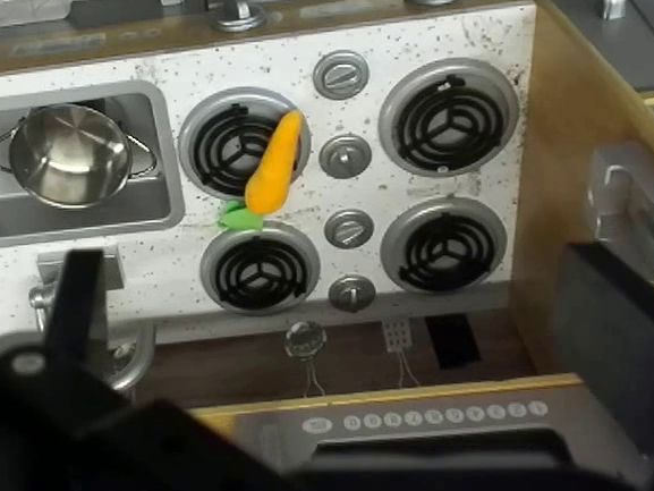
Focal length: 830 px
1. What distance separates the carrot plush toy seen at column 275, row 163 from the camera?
0.842m
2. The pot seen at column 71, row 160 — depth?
0.852m
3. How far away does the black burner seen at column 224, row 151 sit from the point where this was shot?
0.843m
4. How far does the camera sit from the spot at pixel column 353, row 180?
0.889m
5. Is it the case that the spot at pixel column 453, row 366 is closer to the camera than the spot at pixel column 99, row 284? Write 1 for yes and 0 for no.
0
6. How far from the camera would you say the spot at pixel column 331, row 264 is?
0.960m
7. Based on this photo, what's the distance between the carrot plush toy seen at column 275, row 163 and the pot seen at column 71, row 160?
0.218m
